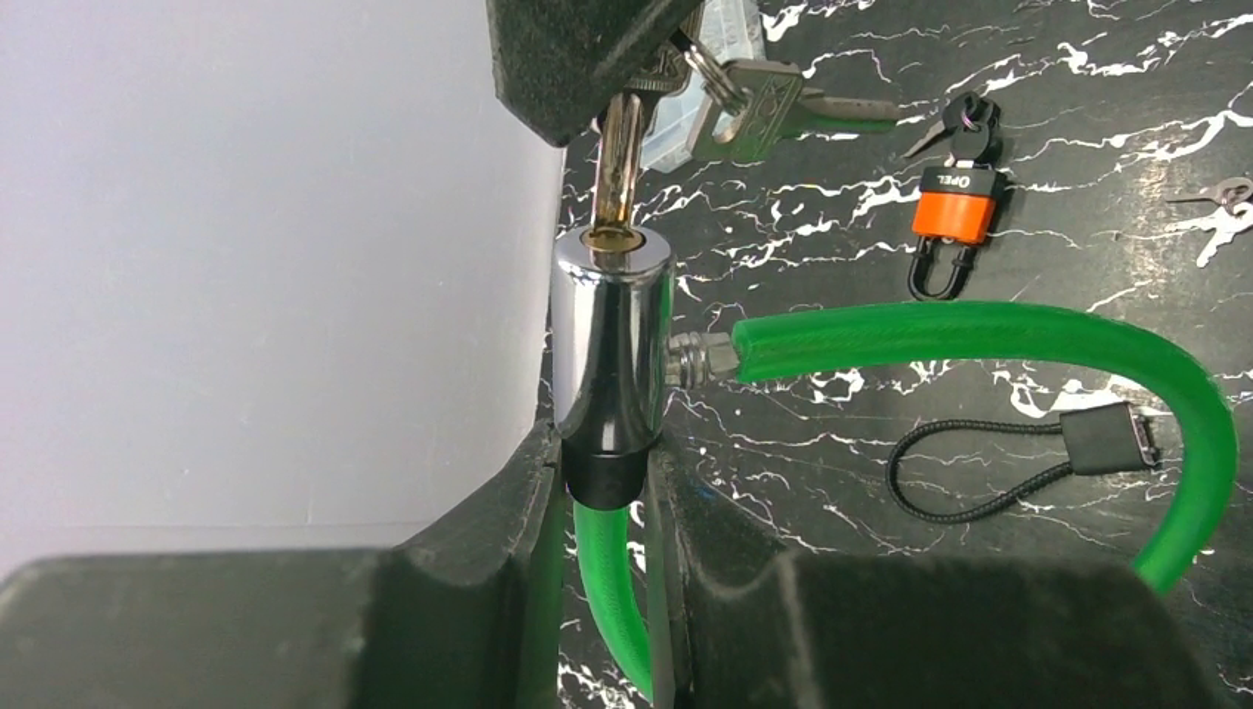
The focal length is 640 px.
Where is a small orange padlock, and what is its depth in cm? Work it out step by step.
Pixel: (964, 191)
Edge pixels: (914, 226), (985, 239)
Size in the image = sqrt((985 - 914)^2 + (239 - 226)^2) = 72 px
True size ≈ 4.1 cm
Distance from the camera = focal length * true size / size in the image = 640 * 4.1 / 72 = 36.4 cm
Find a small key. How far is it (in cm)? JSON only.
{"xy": [1219, 195], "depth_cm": 30.9}
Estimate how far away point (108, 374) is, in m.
0.505
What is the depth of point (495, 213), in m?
0.718
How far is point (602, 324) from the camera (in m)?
0.106
